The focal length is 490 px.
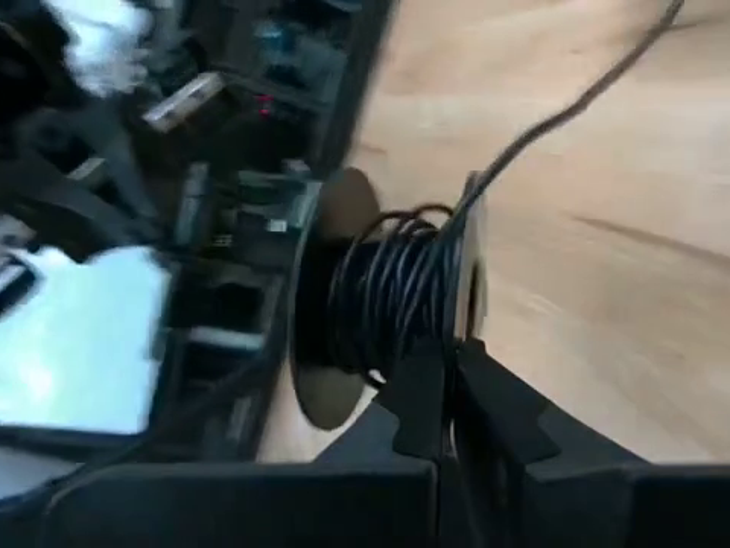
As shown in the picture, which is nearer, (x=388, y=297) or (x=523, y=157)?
(x=388, y=297)

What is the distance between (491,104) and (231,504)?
0.845 ft

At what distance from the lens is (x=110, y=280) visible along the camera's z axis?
2.781 meters

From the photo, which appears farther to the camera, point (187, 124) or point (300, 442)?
point (300, 442)

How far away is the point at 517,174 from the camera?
0.220m

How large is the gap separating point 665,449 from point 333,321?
96 mm

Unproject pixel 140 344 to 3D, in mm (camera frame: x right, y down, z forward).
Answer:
(-1184, 376, 2695)

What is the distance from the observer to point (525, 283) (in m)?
0.198

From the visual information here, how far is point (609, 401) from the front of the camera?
147mm

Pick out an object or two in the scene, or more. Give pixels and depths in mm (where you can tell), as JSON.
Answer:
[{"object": "small black spool", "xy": [370, 296], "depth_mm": 115}, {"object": "thin dark cord", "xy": [400, 289]}]

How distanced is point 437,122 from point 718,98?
19.5 centimetres

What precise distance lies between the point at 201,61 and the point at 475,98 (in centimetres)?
15.8

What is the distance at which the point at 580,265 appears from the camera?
0.172 metres

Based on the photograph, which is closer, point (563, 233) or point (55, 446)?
point (563, 233)

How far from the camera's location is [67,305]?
103.95 inches

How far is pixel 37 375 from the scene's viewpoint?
8.039ft

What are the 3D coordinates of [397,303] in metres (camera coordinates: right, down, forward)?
(0.008, 0.007, 0.112)

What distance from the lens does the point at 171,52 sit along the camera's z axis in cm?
28.2
